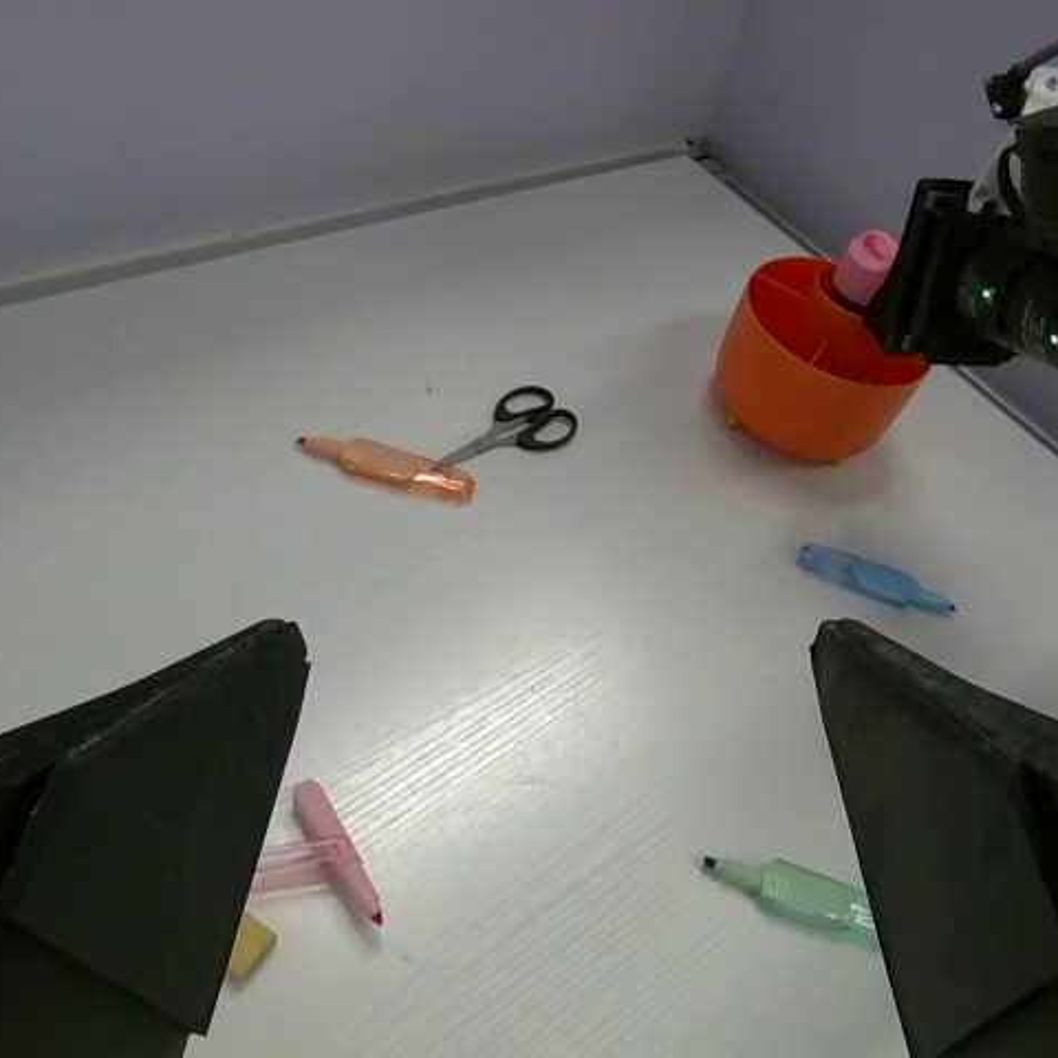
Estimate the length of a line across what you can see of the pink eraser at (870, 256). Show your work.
Physical span ≈ 5.0 cm
Edges: (845, 299), (884, 233)
Span in pixels = √((884 − 845)² + (299 − 233)²) = 77 px
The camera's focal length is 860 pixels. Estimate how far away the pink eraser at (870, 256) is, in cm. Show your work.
Depth = focal length × physical span / span in pixels = 860 × 5.0 / 77 = 55.8 cm
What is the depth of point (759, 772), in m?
0.489
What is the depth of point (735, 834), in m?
0.463
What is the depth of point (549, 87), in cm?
78.5
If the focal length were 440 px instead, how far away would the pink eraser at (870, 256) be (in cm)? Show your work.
Depth = focal length × physical span / span in pixels = 440 × 5.0 / 77 = 28.6 cm
